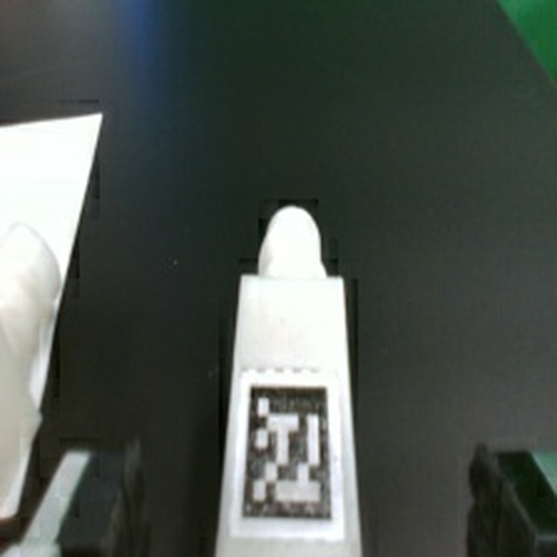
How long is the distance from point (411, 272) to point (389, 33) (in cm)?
12.1

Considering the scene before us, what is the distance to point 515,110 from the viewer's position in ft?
0.673

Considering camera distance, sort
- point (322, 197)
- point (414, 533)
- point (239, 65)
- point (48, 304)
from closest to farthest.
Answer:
point (414, 533)
point (48, 304)
point (322, 197)
point (239, 65)

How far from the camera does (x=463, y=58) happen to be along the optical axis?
229mm

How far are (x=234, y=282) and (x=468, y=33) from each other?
0.589 feet

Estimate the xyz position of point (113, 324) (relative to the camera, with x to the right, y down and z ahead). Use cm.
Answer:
(-6.3, 1.1, 14.7)

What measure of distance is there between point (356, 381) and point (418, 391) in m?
0.021

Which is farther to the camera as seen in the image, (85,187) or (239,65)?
(239,65)

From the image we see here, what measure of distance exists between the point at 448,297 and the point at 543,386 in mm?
35

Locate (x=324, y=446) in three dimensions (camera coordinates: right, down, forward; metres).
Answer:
(0.010, 0.022, 0.089)

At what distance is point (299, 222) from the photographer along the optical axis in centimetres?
13.1

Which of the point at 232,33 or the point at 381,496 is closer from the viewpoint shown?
the point at 381,496

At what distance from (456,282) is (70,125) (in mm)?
189

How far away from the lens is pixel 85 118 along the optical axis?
0.678 ft

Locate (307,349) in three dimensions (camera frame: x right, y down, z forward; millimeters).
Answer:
(6, 11, 102)

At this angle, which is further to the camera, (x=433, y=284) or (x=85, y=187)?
(x=85, y=187)

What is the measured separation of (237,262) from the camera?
0.527ft

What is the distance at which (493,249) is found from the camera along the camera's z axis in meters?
0.162

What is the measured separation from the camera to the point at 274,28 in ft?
0.817

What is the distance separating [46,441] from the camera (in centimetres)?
12.7

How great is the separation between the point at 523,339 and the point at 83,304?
16.4 centimetres

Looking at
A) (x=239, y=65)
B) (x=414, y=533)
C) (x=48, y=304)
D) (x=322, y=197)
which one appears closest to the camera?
(x=414, y=533)

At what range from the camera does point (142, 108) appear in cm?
21.1
